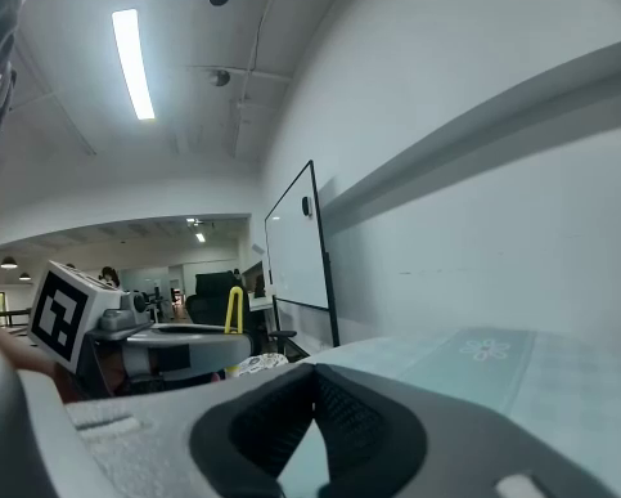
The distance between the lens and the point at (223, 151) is 3.114 meters.
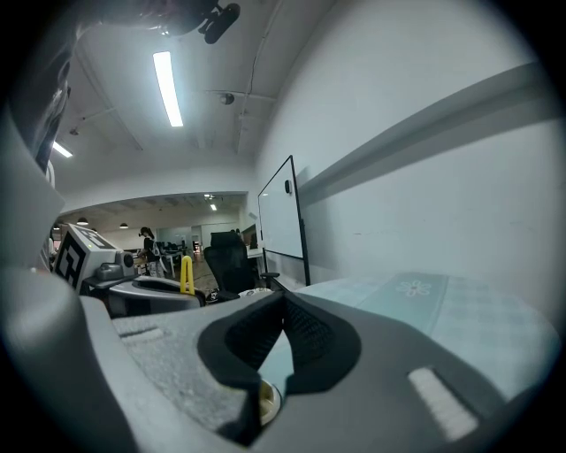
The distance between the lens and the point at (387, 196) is 0.674 meters.
